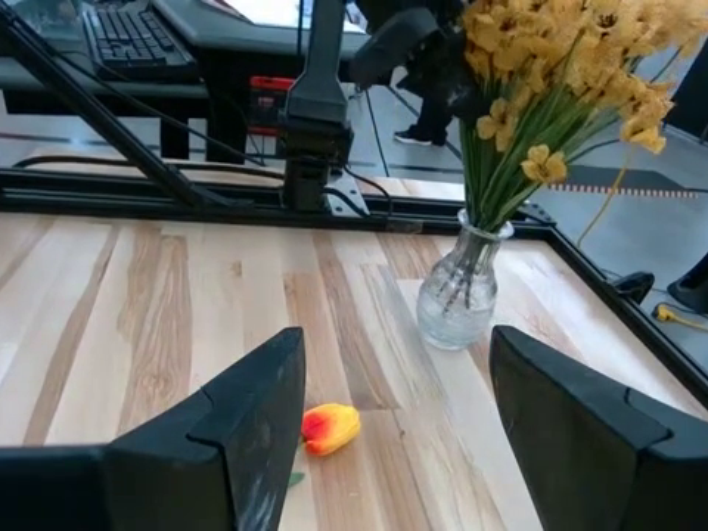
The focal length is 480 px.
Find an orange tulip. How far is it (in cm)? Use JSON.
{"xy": [329, 428], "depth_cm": 34.7}
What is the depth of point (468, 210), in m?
0.424
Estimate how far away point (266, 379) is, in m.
0.076
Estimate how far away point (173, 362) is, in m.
0.406
